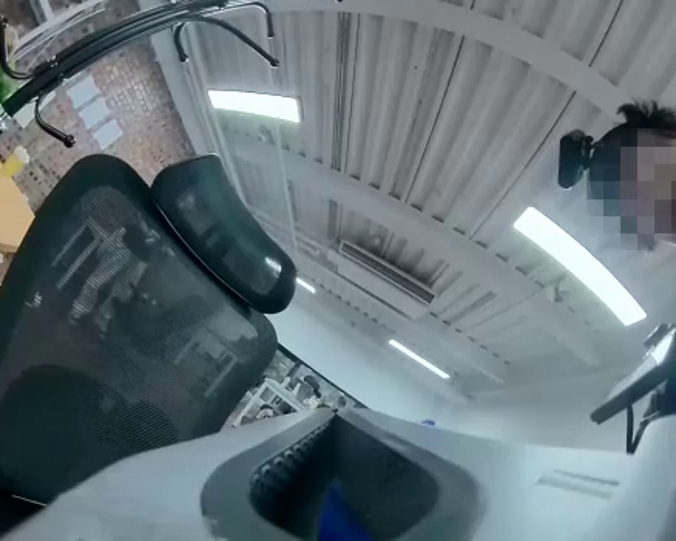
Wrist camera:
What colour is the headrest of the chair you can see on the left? The headrest is black.
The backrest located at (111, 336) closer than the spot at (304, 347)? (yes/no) yes
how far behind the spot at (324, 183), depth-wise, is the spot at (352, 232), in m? 0.59
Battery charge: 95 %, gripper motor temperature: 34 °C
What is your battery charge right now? It is 95 %.
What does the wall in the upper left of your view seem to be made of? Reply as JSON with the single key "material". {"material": "brick"}
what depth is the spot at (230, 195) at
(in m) 0.38
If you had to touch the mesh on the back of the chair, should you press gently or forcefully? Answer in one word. Gently
